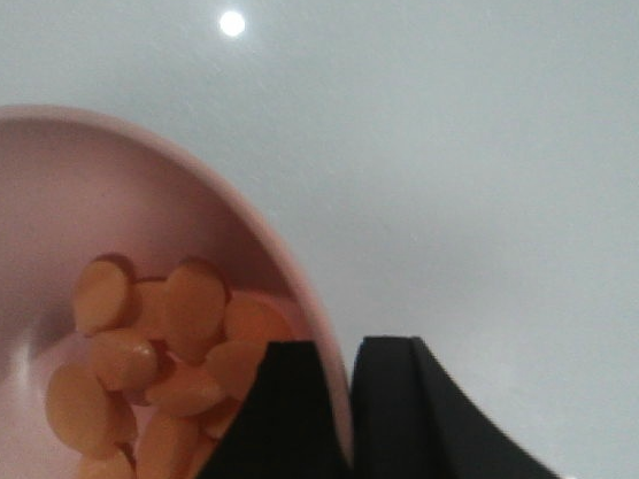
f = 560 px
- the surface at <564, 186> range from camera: 0.22 m
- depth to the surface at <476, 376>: 0.22 m
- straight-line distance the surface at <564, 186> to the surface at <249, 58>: 0.14 m
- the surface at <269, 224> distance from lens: 0.22 m
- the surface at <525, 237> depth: 0.22 m
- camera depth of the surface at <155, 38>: 0.25 m
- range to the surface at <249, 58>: 0.24 m
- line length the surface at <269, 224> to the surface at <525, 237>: 0.10 m
